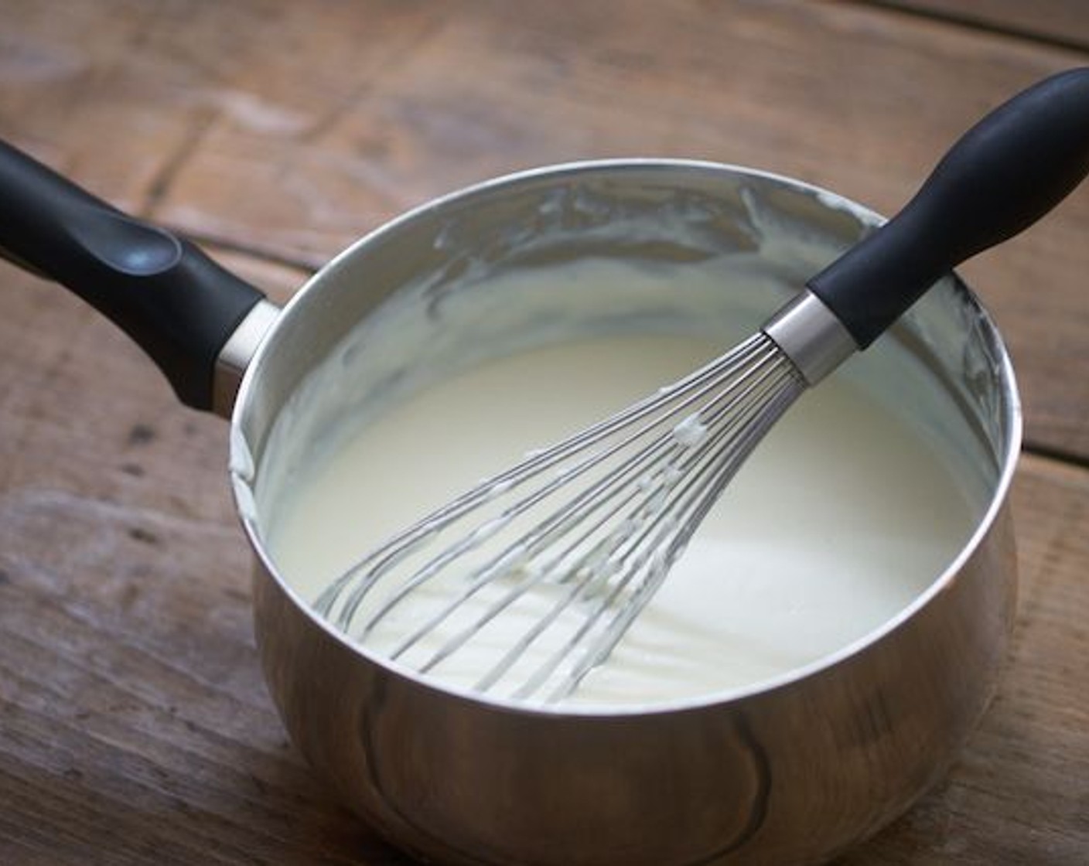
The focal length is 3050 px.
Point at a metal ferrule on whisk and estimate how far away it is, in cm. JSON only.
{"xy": [810, 337], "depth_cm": 59.9}
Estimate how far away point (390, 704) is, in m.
0.56
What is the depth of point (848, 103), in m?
0.78
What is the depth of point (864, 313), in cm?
59.6
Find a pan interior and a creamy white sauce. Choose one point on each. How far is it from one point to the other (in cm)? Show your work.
Pan interior: pixel (662, 313), depth ≈ 70.1 cm
Creamy white sauce: pixel (734, 575), depth ≈ 64.1 cm
Gap in the image plane ≈ 5.9 cm
Depth gap = 70.1 - 64.1 = 6.0 cm
Straight-line distance = √(gap in the image plane² + depth gap²) = √(5.9² + 6.0²) = 8.4 cm
